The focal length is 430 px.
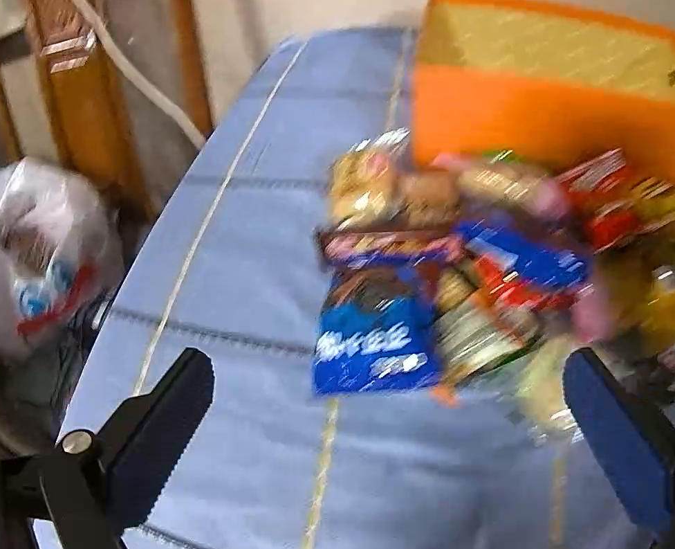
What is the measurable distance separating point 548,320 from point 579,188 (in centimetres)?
10.1

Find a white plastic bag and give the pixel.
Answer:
(21, 248)

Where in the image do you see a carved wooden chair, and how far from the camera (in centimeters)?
(97,6), 44.4 centimeters

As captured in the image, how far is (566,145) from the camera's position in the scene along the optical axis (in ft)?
1.024

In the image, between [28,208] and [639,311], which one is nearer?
[639,311]

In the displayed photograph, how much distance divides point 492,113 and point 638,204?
0.139 meters

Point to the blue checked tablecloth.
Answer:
(256, 262)

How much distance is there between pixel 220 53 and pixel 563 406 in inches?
27.40

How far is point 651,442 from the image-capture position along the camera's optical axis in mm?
59

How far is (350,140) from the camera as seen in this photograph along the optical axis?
1.359 ft

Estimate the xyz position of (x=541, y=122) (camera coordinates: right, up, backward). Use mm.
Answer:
(165, 122, -302)

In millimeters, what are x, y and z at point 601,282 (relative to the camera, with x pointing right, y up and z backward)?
(174, -9, -244)

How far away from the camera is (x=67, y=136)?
61.4cm

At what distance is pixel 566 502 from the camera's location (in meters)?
0.207

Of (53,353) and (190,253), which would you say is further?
(53,353)

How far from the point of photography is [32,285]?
0.478 meters

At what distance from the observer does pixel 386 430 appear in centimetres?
25.3

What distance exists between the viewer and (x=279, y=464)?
24.9cm

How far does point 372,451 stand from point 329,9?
1.847 feet

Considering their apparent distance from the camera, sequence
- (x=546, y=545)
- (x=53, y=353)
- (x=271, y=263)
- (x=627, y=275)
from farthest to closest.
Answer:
(x=53, y=353) > (x=271, y=263) > (x=627, y=275) > (x=546, y=545)

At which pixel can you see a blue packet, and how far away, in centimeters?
(373, 352), 24.8 centimeters

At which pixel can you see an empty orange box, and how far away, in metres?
[560,82], 0.269 metres
